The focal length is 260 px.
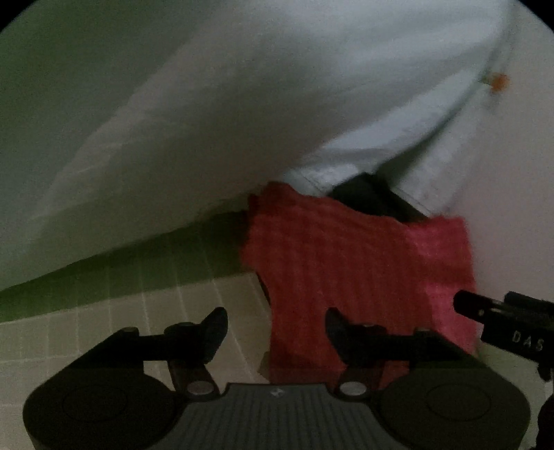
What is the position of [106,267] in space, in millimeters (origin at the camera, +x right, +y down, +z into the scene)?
(-219, 28, 275)

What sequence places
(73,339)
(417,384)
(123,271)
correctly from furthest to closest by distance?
(123,271)
(73,339)
(417,384)

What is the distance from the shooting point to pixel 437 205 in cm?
35.3

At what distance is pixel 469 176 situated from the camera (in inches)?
11.66

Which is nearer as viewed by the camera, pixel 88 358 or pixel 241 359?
pixel 88 358

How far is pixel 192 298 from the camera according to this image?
281 millimetres

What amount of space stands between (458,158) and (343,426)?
0.400 metres

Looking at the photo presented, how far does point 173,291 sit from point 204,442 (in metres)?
0.266

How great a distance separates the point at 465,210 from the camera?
312mm

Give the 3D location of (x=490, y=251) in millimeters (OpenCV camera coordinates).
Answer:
(300, 9, 274)

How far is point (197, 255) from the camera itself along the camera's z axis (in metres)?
0.326

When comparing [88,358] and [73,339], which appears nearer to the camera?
[88,358]

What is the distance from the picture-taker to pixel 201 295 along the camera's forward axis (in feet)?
0.943

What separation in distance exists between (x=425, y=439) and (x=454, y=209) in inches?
15.56

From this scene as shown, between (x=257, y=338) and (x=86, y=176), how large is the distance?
0.730 feet

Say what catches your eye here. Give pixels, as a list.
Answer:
- red checked cloth (360, 270)

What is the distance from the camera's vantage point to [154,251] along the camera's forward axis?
312 mm

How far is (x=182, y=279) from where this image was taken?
29.6 centimetres
